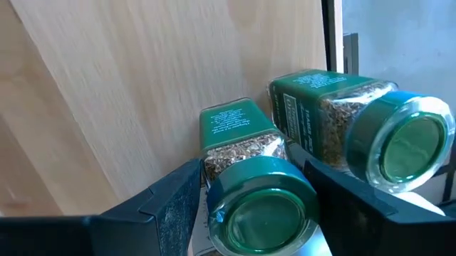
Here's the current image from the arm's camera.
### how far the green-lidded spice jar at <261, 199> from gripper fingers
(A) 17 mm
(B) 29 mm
(B)

